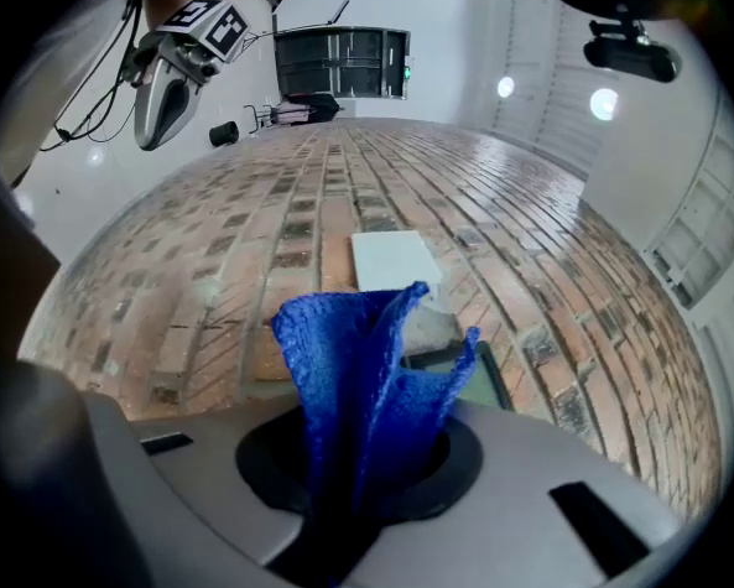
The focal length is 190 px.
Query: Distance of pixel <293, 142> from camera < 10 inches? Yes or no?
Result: no
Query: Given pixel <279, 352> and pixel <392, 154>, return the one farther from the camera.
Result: pixel <392, 154>
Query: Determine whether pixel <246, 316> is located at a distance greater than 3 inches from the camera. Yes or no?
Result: yes
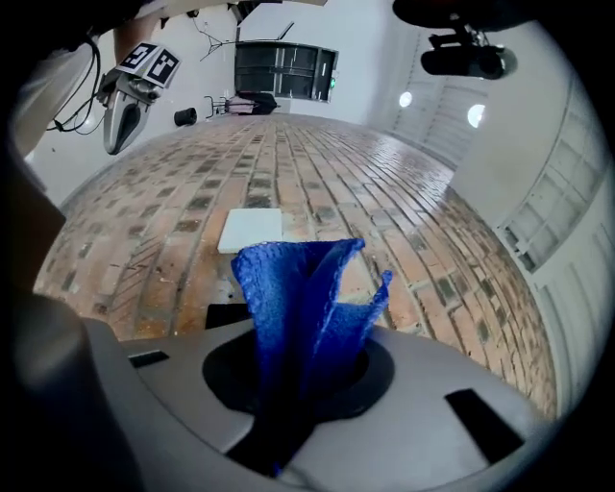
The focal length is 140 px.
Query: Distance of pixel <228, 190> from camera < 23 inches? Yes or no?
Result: yes
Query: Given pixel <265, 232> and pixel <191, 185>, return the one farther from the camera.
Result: pixel <191, 185>
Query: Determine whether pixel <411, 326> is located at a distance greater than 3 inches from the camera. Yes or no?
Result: yes
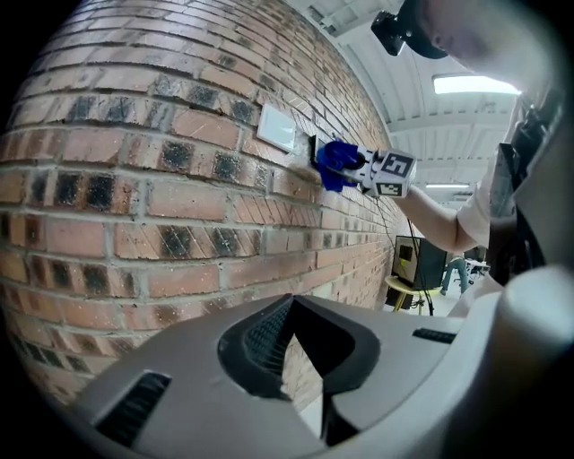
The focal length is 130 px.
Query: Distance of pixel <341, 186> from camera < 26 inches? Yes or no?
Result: yes
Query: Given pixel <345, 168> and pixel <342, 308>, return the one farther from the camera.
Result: pixel <345, 168>
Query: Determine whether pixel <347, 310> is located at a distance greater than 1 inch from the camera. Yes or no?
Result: yes
